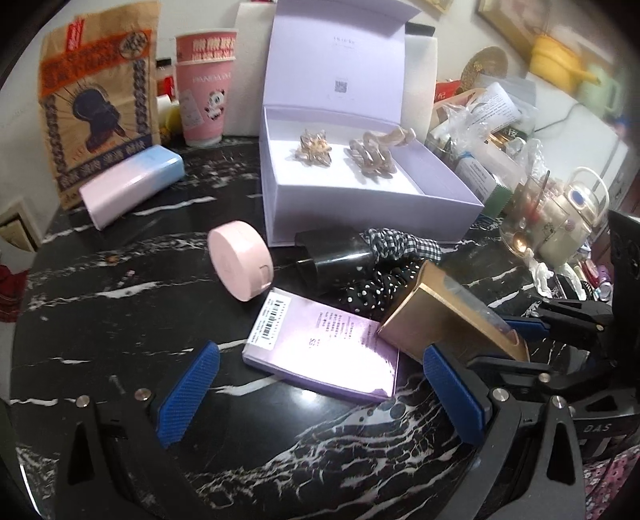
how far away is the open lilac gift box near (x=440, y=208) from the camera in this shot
20.9 cm

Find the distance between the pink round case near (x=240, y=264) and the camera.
13.1 cm

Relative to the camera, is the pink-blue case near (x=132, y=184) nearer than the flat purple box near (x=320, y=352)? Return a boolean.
False

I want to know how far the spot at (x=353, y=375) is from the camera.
13.1 cm

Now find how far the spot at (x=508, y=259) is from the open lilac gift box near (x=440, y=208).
17.2 cm

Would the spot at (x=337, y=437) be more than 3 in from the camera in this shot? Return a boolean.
True

